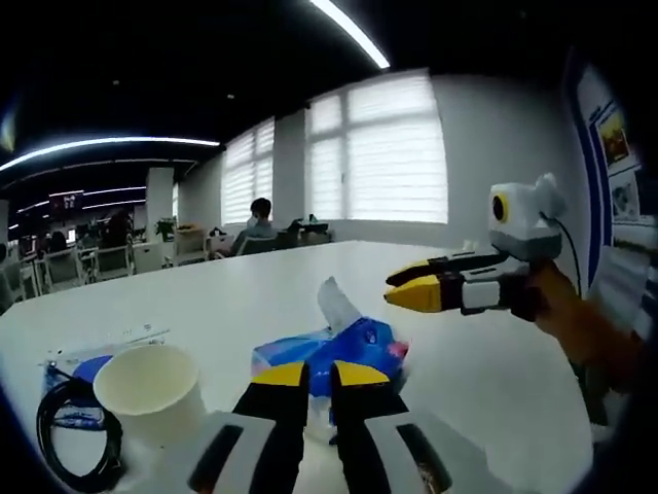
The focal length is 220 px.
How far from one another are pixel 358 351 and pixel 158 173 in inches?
253.63

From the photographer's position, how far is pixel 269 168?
3.193 m

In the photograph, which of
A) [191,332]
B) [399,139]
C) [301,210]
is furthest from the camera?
[301,210]

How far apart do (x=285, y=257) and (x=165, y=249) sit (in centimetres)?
255.0

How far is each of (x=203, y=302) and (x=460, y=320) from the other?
510 millimetres

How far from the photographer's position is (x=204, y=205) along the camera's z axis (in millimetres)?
4708

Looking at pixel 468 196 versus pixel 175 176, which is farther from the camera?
pixel 175 176

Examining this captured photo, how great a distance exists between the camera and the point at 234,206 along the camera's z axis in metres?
3.934

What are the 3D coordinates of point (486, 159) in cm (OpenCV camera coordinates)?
(149.5, -94.9, 142.1)

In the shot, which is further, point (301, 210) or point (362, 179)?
point (301, 210)

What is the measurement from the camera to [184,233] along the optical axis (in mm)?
2450

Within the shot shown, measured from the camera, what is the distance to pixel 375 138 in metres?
2.088

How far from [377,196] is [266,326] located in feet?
7.033

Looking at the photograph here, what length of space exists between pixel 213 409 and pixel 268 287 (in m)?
0.387

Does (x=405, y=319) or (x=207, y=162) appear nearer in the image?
(x=405, y=319)

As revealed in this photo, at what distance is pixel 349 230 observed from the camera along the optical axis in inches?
97.43

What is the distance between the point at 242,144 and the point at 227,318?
171.04 inches

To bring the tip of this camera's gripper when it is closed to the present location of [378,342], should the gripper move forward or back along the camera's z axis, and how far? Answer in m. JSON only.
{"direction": "forward", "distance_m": 0.082}

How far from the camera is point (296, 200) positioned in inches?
114.09

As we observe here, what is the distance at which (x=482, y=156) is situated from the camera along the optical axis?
144.3cm

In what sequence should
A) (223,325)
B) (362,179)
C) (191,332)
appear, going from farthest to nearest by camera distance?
(362,179), (223,325), (191,332)

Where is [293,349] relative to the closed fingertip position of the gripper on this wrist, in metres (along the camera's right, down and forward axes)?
(-0.023, 0.023, 0.047)

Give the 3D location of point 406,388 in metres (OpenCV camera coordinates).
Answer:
(0.084, 0.130, 0.185)

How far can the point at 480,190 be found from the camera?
5.023 ft

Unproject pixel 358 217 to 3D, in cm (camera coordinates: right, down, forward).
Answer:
(37.6, -49.4, 238.2)

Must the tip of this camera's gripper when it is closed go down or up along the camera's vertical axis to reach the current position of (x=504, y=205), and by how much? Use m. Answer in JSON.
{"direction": "up", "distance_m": 0.101}

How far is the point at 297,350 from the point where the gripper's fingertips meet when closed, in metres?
0.055
